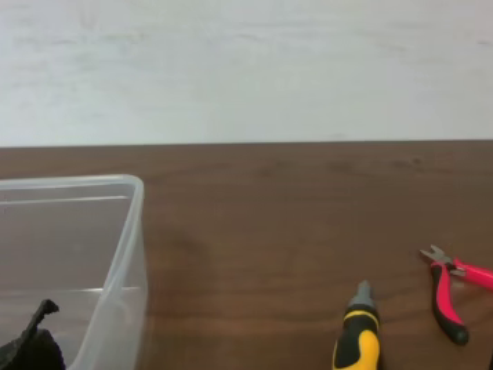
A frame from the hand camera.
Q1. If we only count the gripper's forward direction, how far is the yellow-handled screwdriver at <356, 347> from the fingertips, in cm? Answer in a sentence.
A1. Along the tool axis, the yellow-handled screwdriver at <356, 347> sits beyond the tool tip by 14.0 centimeters.

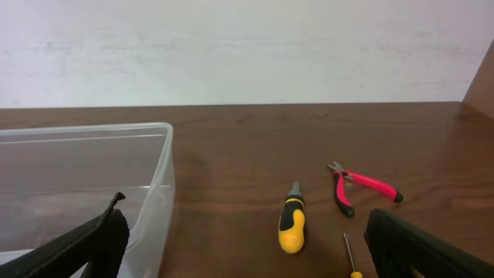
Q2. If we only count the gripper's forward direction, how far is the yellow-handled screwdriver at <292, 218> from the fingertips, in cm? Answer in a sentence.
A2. Along the tool axis, the yellow-handled screwdriver at <292, 218> sits beyond the tool tip by 14.0 centimeters.

